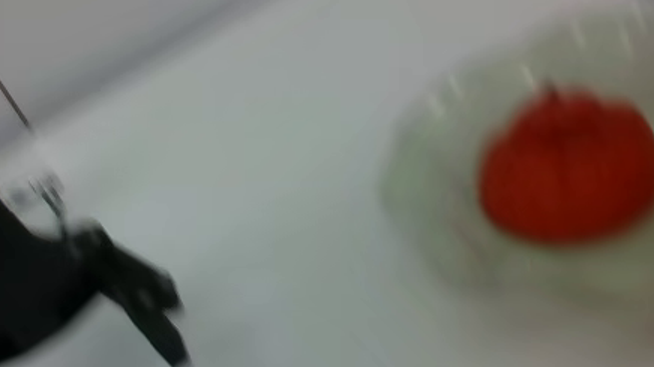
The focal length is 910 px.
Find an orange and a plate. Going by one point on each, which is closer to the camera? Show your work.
Orange: pixel (572, 165), depth ≈ 44.2 cm
Plate: pixel (440, 184), depth ≈ 49.6 cm
Comparison: 44.2 < 49.6
Closer to the camera: orange
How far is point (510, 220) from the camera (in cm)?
46.5
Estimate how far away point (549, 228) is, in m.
0.452
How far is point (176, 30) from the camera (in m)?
0.865
